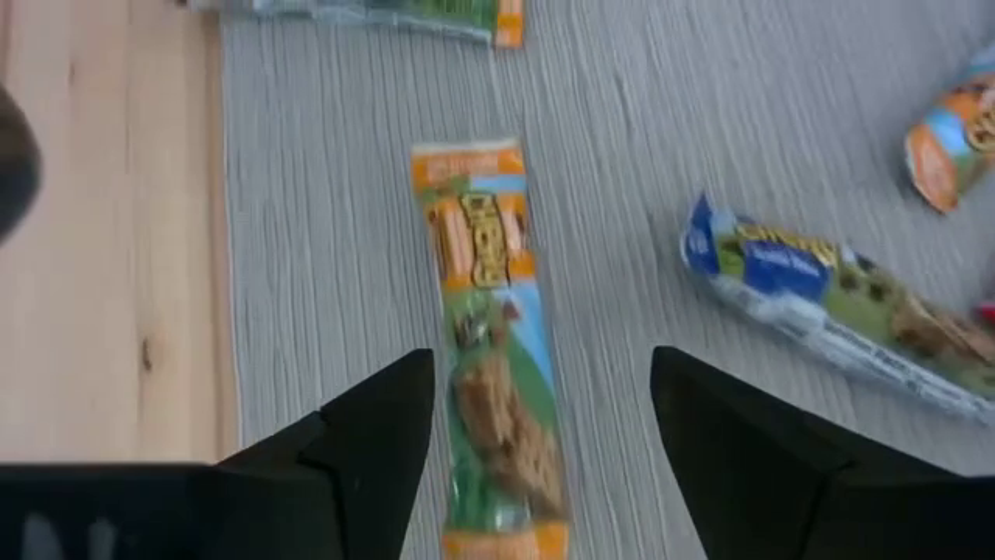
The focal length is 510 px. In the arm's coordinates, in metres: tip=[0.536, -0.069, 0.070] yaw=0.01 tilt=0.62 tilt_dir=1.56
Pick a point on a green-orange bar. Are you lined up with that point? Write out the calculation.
Green-orange bar: at (492, 358)
Where the gripper would land if lowered straight down: (532, 387)
Error right in the picture ≈ -0.012 m
Error up in the picture ≈ 0.008 m
Picture right, in the arm's axes = (cos(yaw), sin(yaw)) = (cos(0.01), sin(0.01)) = (1.000, 0.010)
Picture up, in the arm's axes = (-sin(yaw), cos(yaw)) = (-0.010, 1.000)
Move = error right × picture right + error up × picture up = -0.012 × (1.000, 0.010) + 0.008 × (-0.010, 1.000) = (-0.012, 0.008) m
Target = tip + move = (0.536, -0.069) + (-0.012, 0.008) = (0.524, -0.061) m
Distance to move = √((-0.012)² + 0.008²) = 0.014 m
Lined up (within 0.02 m)? 0.014 < 0.02, so yes
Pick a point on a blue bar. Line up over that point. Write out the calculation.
Blue bar: at (824, 294)
Where the gripper would land if lowered straight down: (532, 387)
Error right in the picture ≈ 0.087 m
Error up in the picture ≈ 0.026 m
Picture right, in the arm's axes = (cos(yaw), sin(yaw)) = (cos(0.01), sin(0.01)) = (1.000, 0.010)
Picture up, in the arm's axes = (-sin(yaw), cos(yaw)) = (-0.010, 1.000)
Move = error right × picture right + error up × picture up = 0.087 × (1.000, 0.010) + 0.026 × (-0.010, 1.000) = (0.087, 0.027) m
Target = tip + move = (0.536, -0.069) + (0.087, 0.027) = (0.623, -0.042) m
Distance to move = √(0.087² + 0.027²) = 0.091 m
Lined up before moving (within 0.02 m)? 0.091 ≥ 0.02, so no
